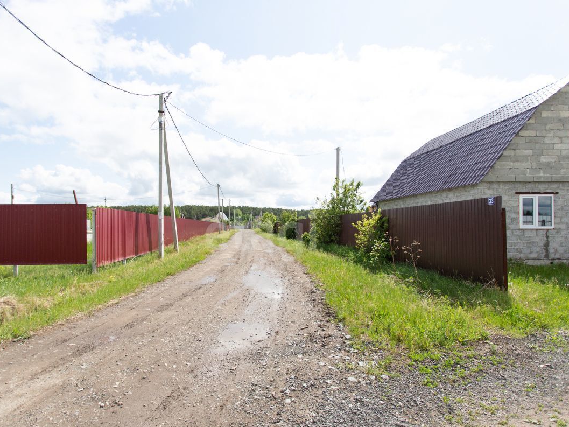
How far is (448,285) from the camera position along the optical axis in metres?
7.32

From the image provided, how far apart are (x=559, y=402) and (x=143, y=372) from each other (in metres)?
4.00

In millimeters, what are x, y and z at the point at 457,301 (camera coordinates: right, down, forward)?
(2991, 1541, 6006)

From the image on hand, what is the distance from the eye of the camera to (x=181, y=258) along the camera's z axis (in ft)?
41.4

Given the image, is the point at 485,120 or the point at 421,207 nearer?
the point at 421,207

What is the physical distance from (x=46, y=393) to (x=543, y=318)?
6.49 metres

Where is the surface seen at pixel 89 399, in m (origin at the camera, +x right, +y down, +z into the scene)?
(-1.80, 1.72, 2.94)

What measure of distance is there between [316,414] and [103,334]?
3434 mm

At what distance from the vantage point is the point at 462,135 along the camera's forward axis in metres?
16.1

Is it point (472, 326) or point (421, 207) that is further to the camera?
point (421, 207)

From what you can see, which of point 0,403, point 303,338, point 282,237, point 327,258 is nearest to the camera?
point 0,403

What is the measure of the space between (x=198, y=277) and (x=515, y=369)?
7679mm

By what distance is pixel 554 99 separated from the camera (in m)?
11.6

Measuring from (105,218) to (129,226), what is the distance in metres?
2.17

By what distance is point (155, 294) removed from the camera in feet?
23.9

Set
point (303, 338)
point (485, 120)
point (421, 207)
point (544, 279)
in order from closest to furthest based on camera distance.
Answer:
point (303, 338) → point (544, 279) → point (421, 207) → point (485, 120)

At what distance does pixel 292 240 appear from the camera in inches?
1002

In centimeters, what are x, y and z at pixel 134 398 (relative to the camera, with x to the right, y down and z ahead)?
(-140, 172, 300)

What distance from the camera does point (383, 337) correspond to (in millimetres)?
4499

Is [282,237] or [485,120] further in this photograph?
[282,237]

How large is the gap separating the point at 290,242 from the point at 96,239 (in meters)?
15.0

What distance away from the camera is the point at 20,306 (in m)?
5.56

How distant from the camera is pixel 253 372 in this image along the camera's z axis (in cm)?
358
